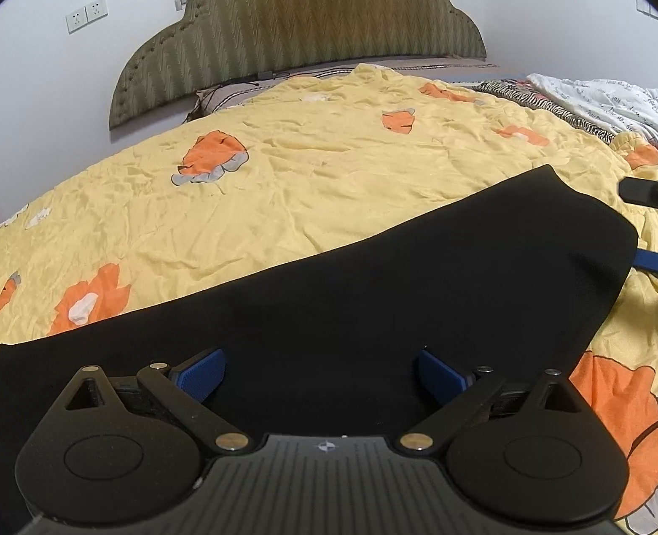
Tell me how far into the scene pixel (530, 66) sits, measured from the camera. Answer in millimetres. I'd say 1445 mm.
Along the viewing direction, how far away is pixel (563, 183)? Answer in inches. Somewhere near 9.6 in.
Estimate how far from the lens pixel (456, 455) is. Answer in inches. Close to 2.1 in.
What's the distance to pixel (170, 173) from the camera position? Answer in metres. About 0.345 m from the camera.
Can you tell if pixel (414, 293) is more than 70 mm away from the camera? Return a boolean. true
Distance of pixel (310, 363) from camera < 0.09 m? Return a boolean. false
